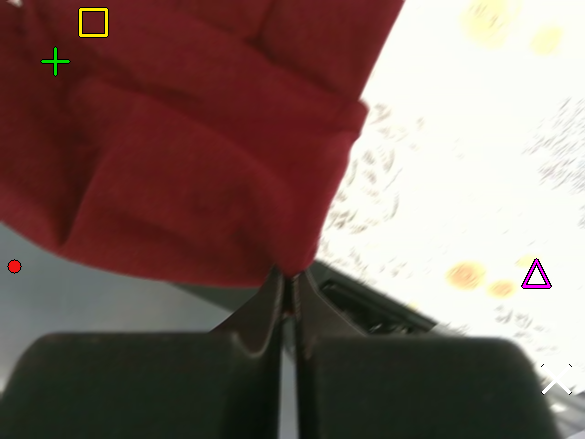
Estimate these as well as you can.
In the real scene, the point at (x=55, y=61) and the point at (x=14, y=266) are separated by 12 inches, point to point.
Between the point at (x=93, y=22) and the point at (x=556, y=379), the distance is 22 inches.
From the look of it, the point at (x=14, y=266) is 17 inches from the camera.
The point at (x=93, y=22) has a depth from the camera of 9 inches.
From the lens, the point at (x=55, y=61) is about 9 inches away.
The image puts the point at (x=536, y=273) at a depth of 13 inches.
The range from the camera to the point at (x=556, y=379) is 16 inches.
